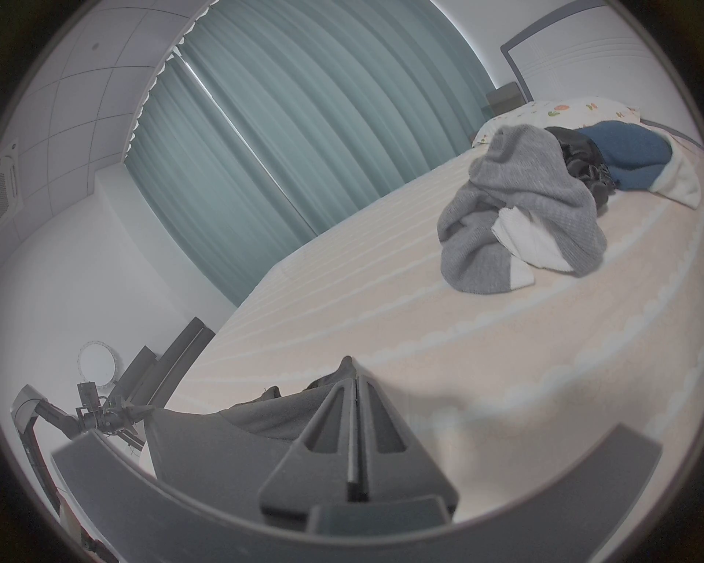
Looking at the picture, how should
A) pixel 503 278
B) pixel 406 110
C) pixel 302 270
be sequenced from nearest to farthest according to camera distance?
pixel 503 278 → pixel 302 270 → pixel 406 110

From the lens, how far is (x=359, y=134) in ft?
3.51

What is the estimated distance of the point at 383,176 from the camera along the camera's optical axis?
1.21 m

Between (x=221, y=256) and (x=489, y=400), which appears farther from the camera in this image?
(x=221, y=256)

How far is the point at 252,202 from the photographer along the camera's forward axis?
1448 mm

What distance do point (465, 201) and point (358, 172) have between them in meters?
1.18

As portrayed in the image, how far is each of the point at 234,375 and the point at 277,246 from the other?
1455 millimetres

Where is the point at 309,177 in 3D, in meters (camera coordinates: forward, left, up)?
(1.274, 0.311, 0.766)

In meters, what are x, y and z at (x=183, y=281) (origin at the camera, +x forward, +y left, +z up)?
(1.820, 2.025, -0.002)

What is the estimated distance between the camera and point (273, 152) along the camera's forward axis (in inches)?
46.87

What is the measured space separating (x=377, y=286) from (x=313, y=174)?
126.6 centimetres

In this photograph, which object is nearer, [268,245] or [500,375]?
[500,375]

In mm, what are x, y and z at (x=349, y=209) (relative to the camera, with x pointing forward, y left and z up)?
(1360, 17, 534)

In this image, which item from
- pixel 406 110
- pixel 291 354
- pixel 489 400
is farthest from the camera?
pixel 406 110

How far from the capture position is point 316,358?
265 mm

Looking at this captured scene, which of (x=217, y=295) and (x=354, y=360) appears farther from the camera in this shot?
(x=217, y=295)

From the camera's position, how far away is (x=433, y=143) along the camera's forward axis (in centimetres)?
103.3

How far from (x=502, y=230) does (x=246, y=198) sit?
1.78 metres

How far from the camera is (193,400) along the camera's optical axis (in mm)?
406

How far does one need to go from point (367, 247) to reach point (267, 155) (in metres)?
1.32

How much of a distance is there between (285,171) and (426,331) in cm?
150.6

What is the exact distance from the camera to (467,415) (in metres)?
0.11

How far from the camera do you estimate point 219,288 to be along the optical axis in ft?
7.18
